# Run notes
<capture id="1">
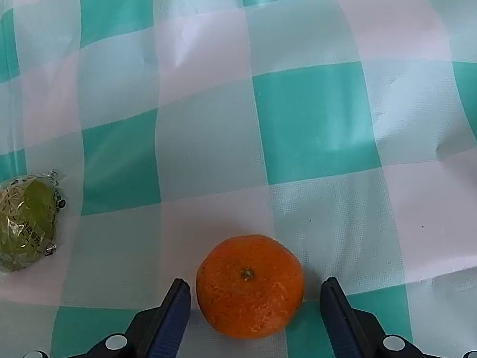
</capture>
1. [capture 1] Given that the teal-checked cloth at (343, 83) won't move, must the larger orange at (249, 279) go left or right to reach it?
right
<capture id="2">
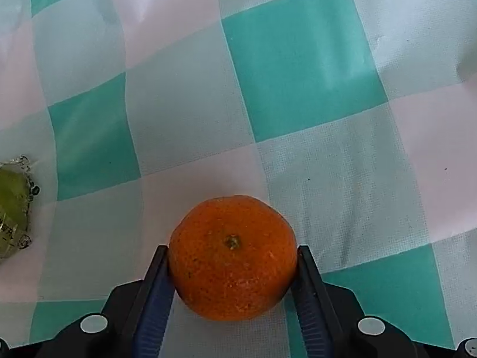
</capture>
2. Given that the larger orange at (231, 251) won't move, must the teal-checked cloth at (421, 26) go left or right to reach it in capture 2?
left
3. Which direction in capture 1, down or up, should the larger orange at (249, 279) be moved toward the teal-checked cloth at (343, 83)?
up
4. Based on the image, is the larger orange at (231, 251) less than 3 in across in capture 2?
yes
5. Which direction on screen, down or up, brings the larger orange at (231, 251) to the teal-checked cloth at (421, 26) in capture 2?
up
